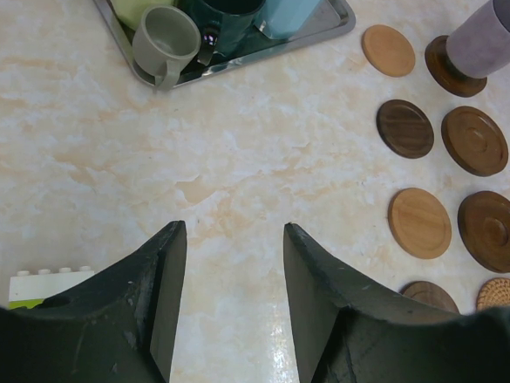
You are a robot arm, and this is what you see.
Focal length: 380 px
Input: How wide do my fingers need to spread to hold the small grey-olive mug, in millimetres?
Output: 58
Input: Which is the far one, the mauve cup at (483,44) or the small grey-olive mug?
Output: mauve cup
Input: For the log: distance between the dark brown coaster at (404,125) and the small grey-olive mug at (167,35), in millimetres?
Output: 333
